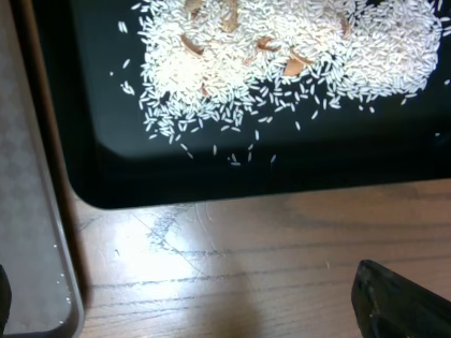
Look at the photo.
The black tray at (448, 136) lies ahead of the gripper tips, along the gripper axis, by 6 inches.
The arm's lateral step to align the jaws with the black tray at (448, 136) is 7 inches right.
